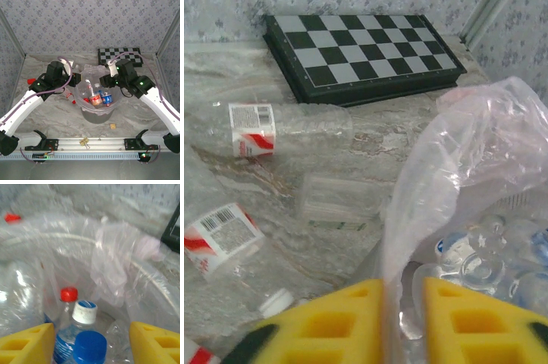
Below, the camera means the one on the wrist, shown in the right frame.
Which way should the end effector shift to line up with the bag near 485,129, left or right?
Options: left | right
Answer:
right
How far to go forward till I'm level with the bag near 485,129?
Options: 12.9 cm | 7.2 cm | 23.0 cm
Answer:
7.2 cm
